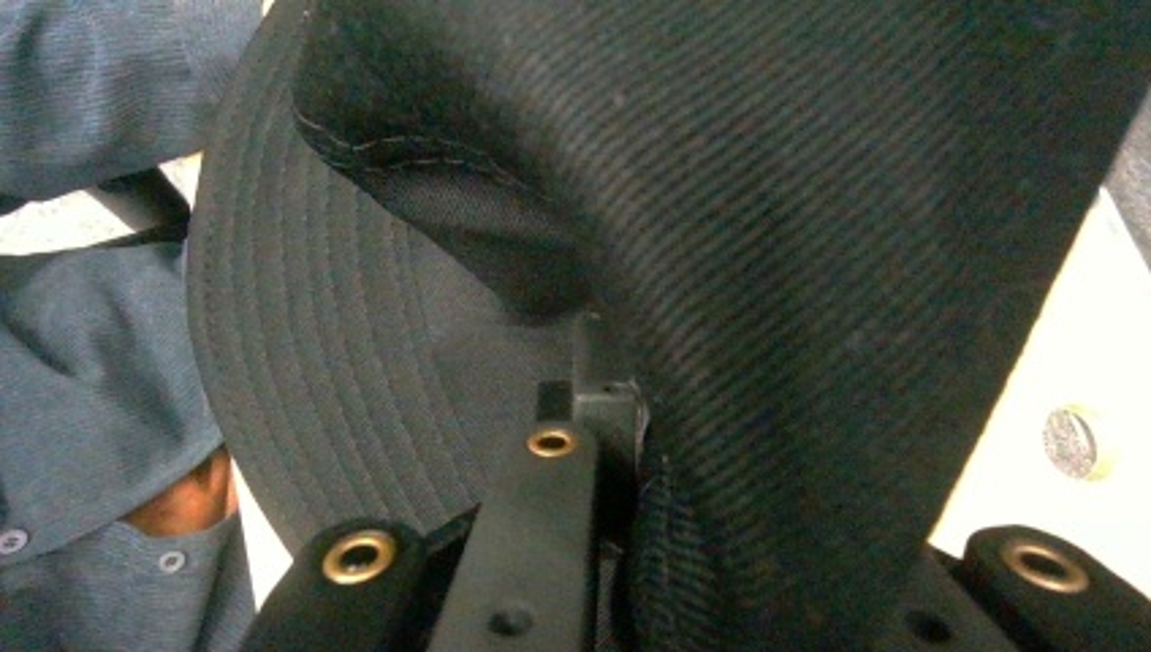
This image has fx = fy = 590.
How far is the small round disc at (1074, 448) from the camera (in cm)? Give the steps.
Real size: about 4.4 cm
Edges: (1065, 408), (1081, 479)
Size in pixels = sqrt((1081 - 1065)^2 + (479 - 408)^2) = 73 px
Distance from the camera = focal length * real size / size in pixels = 590 * 4.4 / 73 = 35.6 cm
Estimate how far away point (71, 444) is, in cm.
35.0
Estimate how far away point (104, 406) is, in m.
0.363
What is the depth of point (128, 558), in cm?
34.3
